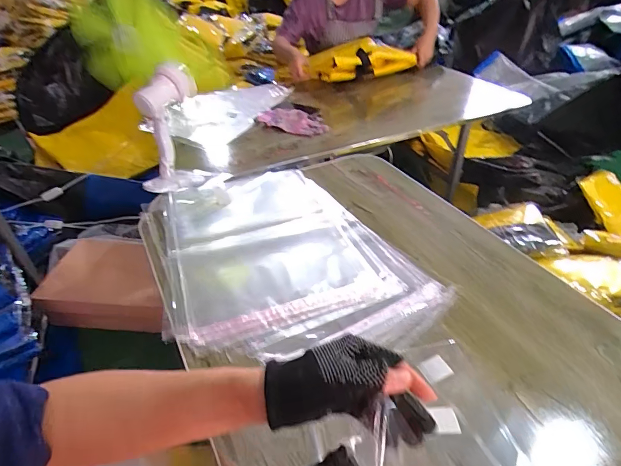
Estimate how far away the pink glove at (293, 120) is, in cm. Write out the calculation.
Endpoints: (261, 113), (329, 130)
Physical size ≈ 20.9 cm
Apparent size = sqrt((329 - 261)^2 + (130 - 113)^2) = 70 px
Focal length ≈ 380 px
Depth = focal length * physical size / apparent size = 380 * 20.9 / 70 = 113.5 cm
